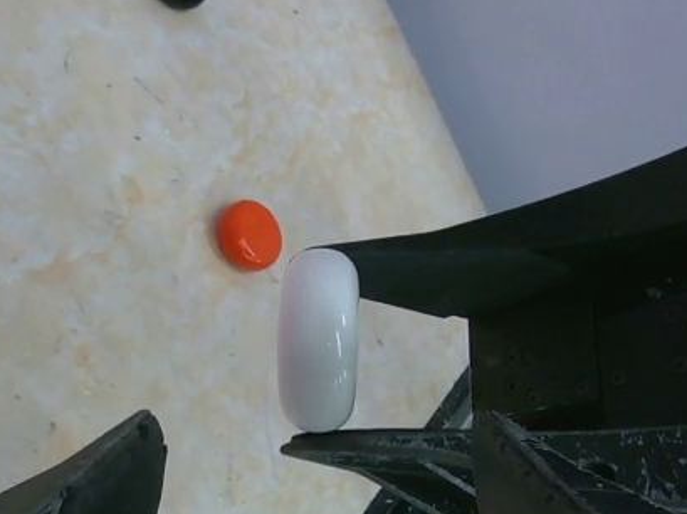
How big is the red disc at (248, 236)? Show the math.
Real size ~ 4.8 cm
Endpoints: (248, 200), (248, 271)
Size in pixels = 271 - 200 = 71 px
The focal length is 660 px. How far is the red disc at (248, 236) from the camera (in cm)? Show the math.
Distance from the camera = focal length * real size / size in pixels = 660 * 4.8 / 71 = 44.6 cm
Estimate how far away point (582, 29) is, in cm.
65.1
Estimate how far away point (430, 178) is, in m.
0.668
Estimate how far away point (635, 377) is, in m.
0.184
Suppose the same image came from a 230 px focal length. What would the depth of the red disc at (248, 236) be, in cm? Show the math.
Distance from the camera = focal length * real size / size in pixels = 230 * 4.8 / 71 = 15.5 cm
